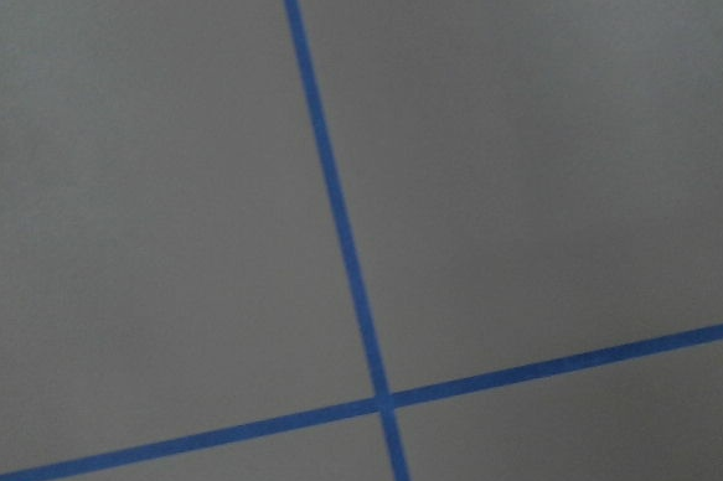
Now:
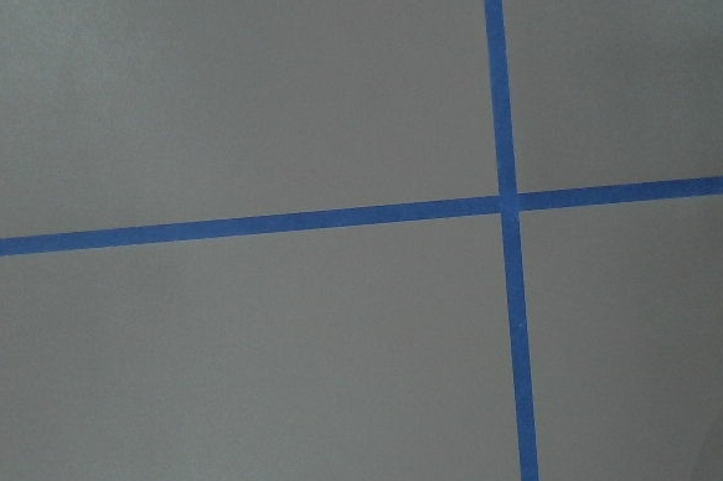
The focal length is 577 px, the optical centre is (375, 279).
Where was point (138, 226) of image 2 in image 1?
[62, 461]
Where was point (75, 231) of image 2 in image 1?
[7, 471]
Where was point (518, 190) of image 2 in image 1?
[391, 390]
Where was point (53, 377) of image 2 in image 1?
out of view
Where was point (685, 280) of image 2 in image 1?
[548, 454]
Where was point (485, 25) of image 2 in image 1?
[345, 255]
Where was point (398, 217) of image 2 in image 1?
[290, 426]
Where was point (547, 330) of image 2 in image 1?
out of view
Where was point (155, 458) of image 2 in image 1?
out of view
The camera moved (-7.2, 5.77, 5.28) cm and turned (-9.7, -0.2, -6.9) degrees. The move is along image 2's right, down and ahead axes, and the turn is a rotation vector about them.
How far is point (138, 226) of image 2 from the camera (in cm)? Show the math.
Match in image 1: (62, 461)
Lens distortion: small
Corrected for the turn = (62, 461) rotated by (9.7, 0.2, 6.9) degrees = (61, 321)
Parallax in y = 321 - 226 = 95 px
Pixels from centre = 321 - 279 = 42 px
Depth = (focal length * move down - pixels from centre * move ahead) / parallax = (577 * 5.77 - 42 * 5.28) / 95 = (3329.29 - 221.76) / 95 = 3107.53 / 95 = 32.7 cm
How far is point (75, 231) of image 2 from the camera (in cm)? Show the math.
Match in image 1: (7, 471)
Lens distortion: small
Corrected for the turn = (7, 471) rotated by (9.7, 0.2, 6.9) degrees = (8, 324)
Parallax in y = 324 - 231 = 93 px
Pixels from centre = 324 - 279 = 45 px
Depth = (focal length * move down - pixels from centre * move ahead) / parallax = (577 * 5.77 - 45 * 5.28) / 93 = (3329.29 - 237.6) / 93 = 3091.69 / 93 = 33.2 cm
